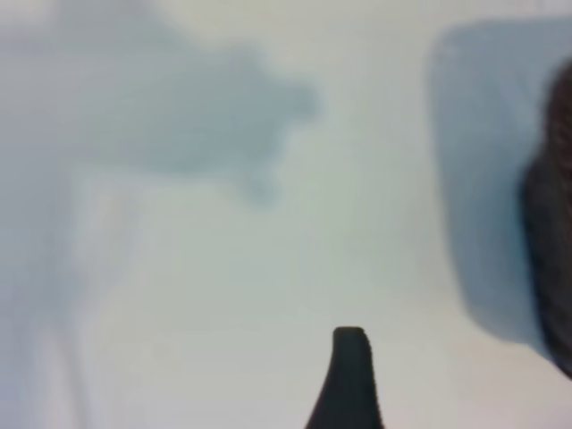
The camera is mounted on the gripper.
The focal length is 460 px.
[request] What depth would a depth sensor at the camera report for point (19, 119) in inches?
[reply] 11.6
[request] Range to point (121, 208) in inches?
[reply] 11.5
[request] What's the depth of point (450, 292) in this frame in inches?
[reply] 11.7
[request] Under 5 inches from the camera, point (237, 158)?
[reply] No
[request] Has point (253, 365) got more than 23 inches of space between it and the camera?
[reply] No
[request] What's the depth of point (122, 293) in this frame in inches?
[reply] 11.2
